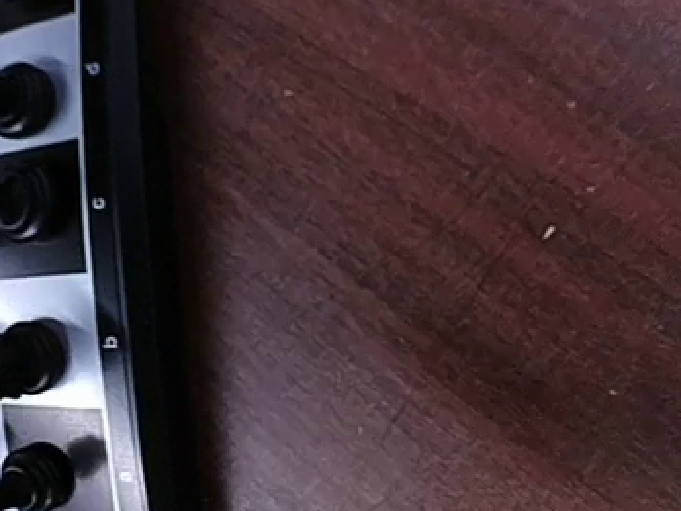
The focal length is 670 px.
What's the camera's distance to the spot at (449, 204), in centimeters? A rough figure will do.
Around 14 cm.
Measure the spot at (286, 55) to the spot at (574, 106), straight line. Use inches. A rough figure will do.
Around 3 in.
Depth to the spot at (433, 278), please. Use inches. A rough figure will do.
Around 6 in.
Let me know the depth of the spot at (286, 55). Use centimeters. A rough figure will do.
Around 15 cm.
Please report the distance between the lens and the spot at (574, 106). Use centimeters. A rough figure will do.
Around 14 cm.
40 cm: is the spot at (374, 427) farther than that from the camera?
No.
